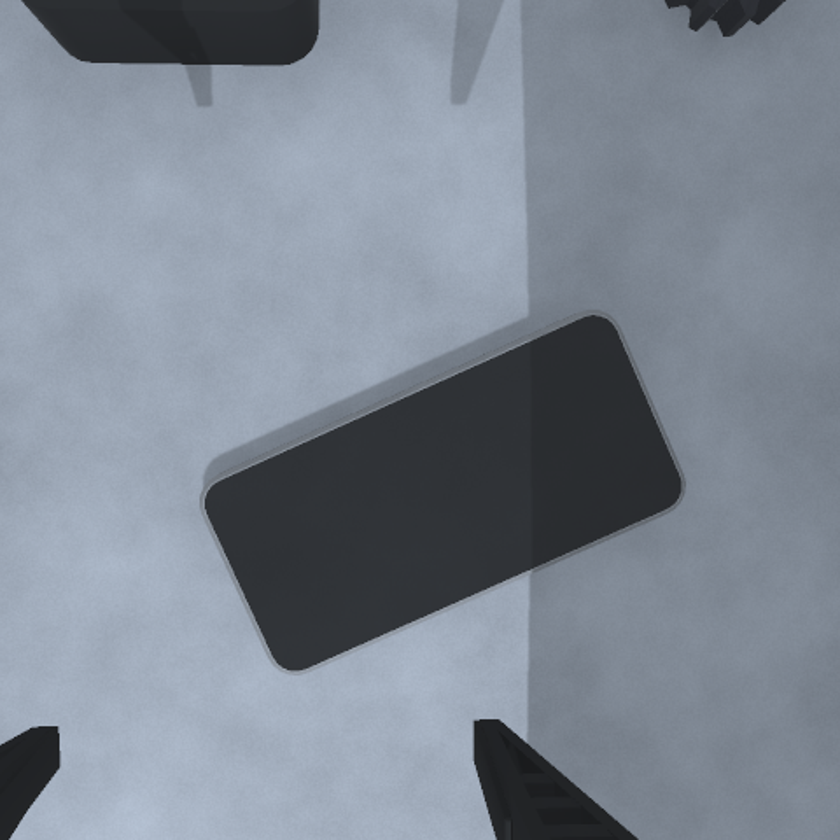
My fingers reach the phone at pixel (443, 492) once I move 41 mm to the right, 15 mm up and 125 mm forward.
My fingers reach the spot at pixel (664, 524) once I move 115 mm to the right, 3 mm up and 133 mm forward.
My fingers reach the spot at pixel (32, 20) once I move 93 mm to the left, 168 mm up and 139 mm forward.
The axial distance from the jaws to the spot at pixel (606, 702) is 131 mm.
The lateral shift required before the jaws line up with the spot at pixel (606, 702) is 97 mm to the right.
